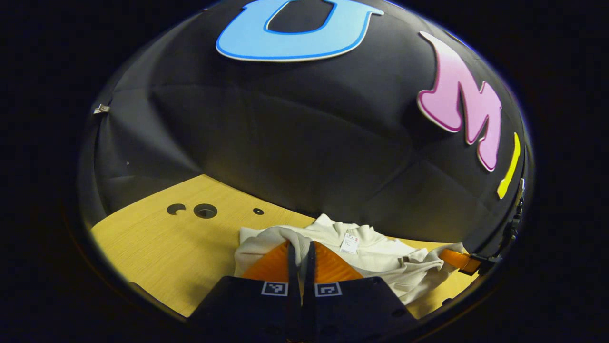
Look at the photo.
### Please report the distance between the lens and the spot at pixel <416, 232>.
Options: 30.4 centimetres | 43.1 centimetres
30.4 centimetres

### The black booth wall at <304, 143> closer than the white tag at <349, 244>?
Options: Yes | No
Yes

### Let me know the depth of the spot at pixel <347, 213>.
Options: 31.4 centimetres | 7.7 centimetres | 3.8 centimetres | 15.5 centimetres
31.4 centimetres

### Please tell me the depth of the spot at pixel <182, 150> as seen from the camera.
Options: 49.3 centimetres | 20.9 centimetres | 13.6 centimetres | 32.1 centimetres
32.1 centimetres

